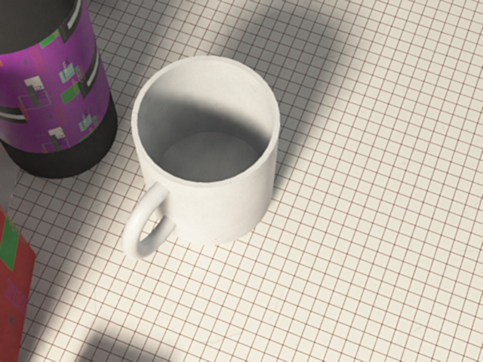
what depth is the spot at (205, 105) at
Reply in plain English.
The camera is 50.7 cm from the spot at (205, 105).
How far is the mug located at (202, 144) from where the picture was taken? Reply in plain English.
Close to 53.7 cm.
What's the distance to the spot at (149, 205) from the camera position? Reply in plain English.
Around 43.7 cm.
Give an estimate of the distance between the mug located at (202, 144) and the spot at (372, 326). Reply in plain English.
Approximately 15.7 cm.
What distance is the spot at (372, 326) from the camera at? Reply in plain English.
I'd say 49.6 cm.
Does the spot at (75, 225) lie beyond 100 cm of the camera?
no
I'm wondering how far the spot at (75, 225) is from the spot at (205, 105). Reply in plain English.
About 11.2 cm, straight-line.
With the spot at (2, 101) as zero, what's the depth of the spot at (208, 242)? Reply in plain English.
Estimated 7.5 cm.
